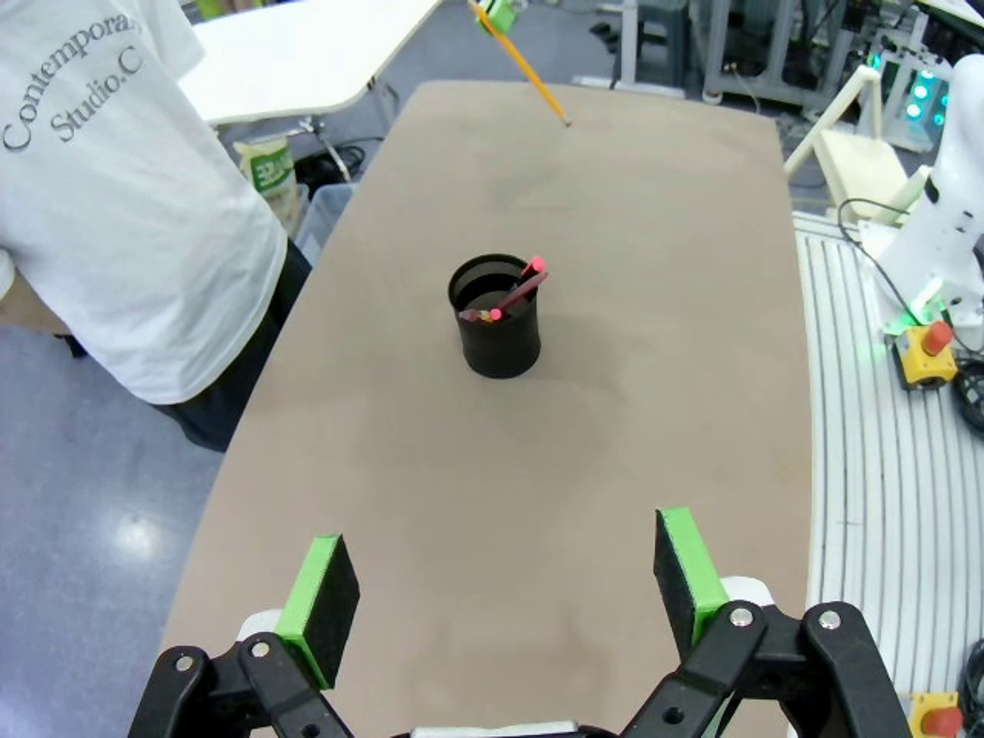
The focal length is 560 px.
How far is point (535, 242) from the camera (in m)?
0.664
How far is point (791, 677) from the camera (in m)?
0.087
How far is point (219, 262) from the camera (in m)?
0.671
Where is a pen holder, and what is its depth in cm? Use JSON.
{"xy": [500, 349], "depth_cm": 52.9}
